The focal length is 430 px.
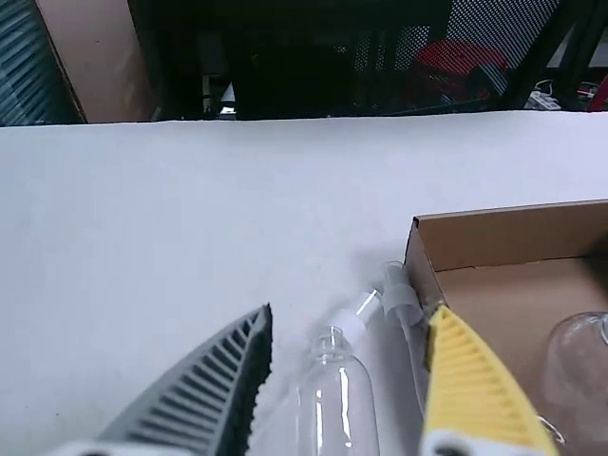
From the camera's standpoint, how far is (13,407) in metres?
0.253

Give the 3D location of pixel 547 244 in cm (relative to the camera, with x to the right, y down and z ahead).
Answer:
(17.0, 1.0, 30.2)

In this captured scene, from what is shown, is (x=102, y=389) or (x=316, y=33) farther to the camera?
(x=316, y=33)

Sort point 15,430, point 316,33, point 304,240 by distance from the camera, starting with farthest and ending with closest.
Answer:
point 316,33 → point 304,240 → point 15,430

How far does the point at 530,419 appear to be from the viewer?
8.1 centimetres

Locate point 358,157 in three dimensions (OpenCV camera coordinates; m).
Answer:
(0.053, -0.073, 0.427)

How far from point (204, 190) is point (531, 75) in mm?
580

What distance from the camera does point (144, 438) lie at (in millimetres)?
78

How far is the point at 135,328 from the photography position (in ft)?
0.991

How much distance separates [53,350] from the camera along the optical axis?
0.927 ft

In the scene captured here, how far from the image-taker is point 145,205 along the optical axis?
40.1 cm

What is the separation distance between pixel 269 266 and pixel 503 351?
173mm

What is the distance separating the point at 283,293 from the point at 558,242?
19.8 cm

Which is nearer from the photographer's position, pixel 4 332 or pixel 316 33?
pixel 4 332

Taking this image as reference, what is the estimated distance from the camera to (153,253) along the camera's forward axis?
0.358m

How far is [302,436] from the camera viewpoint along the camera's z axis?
239 mm

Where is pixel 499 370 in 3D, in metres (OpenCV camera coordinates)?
(0.043, 0.031, 0.095)

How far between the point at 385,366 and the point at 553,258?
0.152 m

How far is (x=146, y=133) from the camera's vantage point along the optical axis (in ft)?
1.620

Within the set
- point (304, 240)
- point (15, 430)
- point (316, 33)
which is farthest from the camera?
point (316, 33)

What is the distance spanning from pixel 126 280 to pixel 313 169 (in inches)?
7.73

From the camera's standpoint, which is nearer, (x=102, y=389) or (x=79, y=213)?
(x=102, y=389)

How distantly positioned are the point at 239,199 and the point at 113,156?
6.50 inches
